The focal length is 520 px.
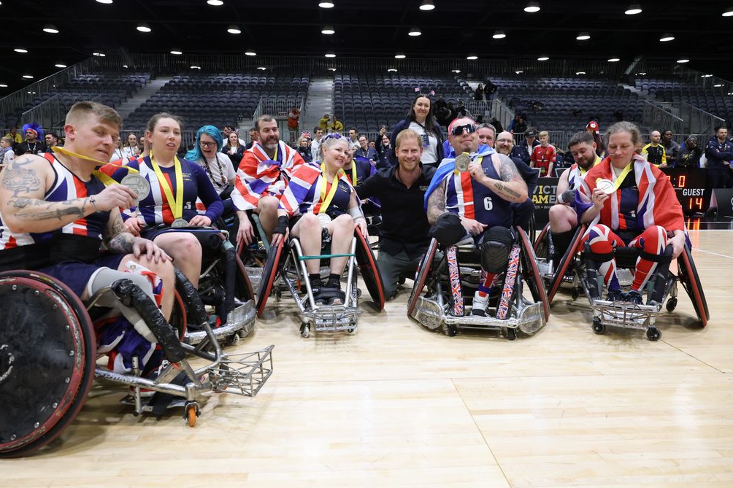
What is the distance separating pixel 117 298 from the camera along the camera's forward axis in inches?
83.9

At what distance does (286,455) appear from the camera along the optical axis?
2032 mm

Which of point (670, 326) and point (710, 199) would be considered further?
point (710, 199)

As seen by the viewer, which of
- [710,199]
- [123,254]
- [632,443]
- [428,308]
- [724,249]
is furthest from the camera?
[710,199]

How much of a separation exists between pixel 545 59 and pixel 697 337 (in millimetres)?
21015

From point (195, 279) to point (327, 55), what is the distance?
66.7ft

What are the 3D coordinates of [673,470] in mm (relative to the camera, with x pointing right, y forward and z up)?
(1132, 1930, -835)

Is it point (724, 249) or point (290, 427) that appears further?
point (724, 249)

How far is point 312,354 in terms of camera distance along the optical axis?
323 cm

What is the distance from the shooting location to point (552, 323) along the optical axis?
12.8 feet

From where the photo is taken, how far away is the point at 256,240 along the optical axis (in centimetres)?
483

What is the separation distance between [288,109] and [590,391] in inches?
584

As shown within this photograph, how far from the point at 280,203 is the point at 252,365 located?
5.15ft

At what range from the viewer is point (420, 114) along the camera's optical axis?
504cm

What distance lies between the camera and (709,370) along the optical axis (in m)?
2.95

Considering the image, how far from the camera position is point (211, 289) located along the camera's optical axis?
3.49 metres

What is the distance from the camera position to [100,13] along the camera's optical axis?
1666cm

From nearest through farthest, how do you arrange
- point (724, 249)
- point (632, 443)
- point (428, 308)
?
1. point (632, 443)
2. point (428, 308)
3. point (724, 249)

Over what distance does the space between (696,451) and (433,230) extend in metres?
1.93

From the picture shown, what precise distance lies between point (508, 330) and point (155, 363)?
221cm

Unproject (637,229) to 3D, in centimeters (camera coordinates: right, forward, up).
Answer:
(196, 379, 11)

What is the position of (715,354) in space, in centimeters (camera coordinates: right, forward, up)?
(214, 321, -68)

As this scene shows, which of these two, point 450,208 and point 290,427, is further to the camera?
point 450,208
